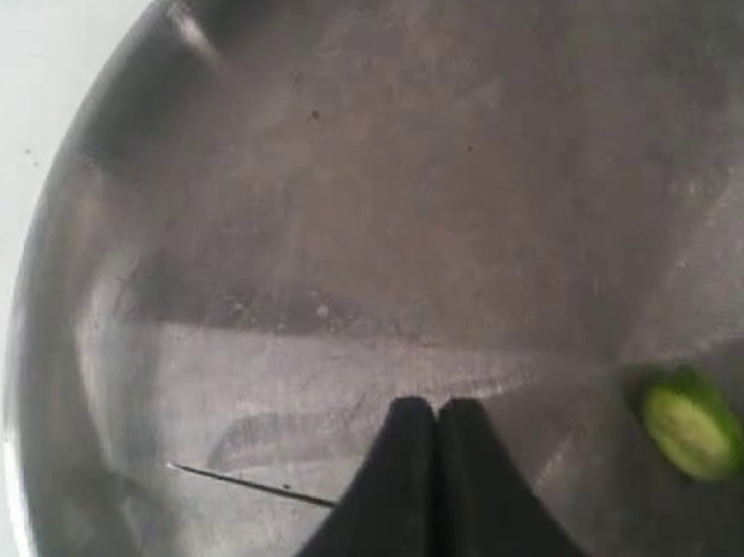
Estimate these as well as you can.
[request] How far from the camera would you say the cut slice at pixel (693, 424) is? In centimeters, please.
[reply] 18.8
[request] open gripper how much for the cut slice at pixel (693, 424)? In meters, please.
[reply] 0.018
